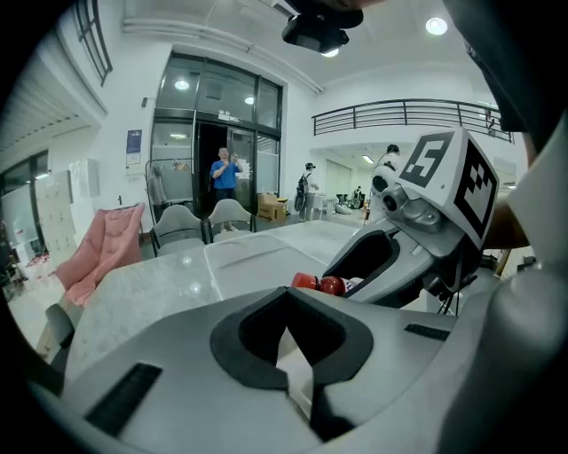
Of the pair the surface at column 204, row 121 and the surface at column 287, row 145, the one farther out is the surface at column 287, row 145.
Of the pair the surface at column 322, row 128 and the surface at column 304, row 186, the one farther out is the surface at column 322, row 128.
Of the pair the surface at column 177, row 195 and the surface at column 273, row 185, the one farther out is the surface at column 273, row 185.
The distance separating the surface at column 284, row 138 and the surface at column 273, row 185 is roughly 156 cm.
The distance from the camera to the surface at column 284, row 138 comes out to 381 cm.
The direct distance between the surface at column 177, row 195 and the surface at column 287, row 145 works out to 342 cm.
